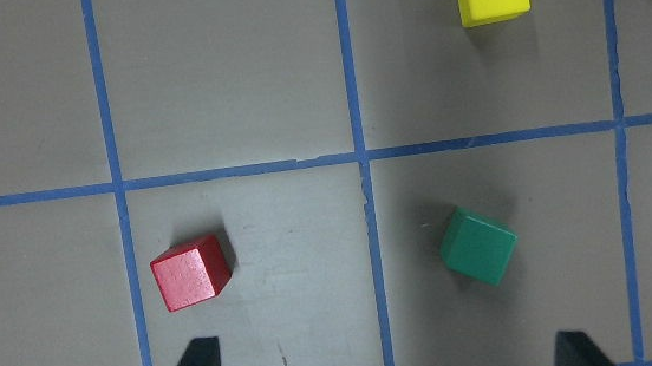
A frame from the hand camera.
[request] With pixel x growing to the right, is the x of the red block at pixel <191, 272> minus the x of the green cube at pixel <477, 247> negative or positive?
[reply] Negative
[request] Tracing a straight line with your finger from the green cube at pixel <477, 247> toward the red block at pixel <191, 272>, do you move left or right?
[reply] Left
